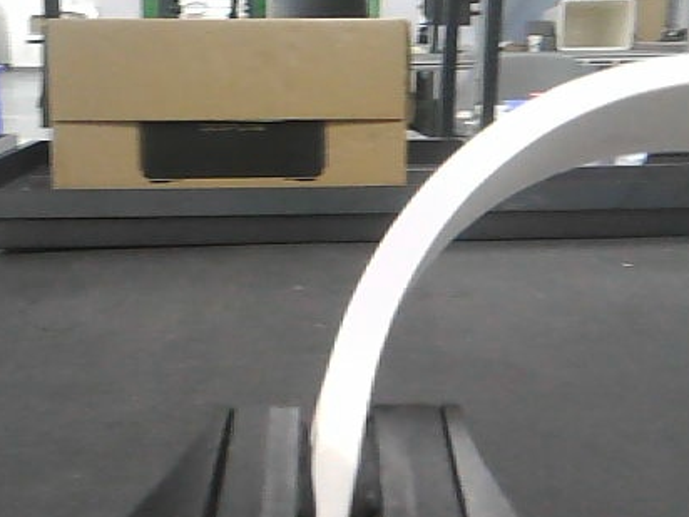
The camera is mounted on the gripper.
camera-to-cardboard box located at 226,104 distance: 1007 millimeters.
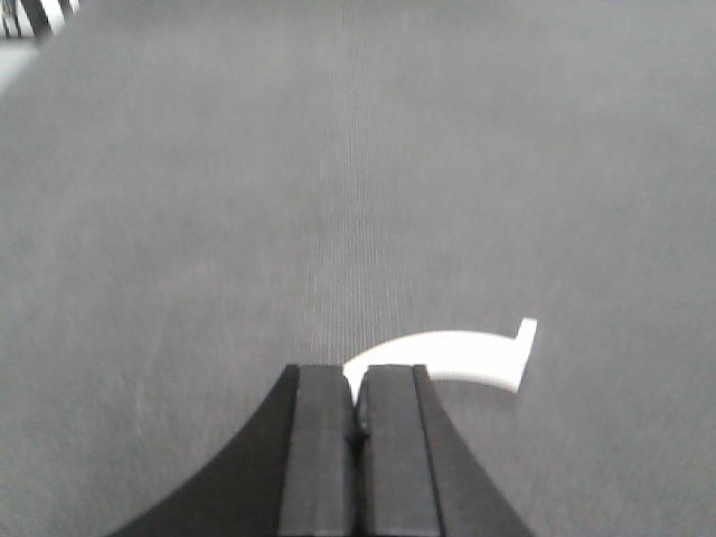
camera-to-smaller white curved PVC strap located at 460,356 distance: 278 millimeters.
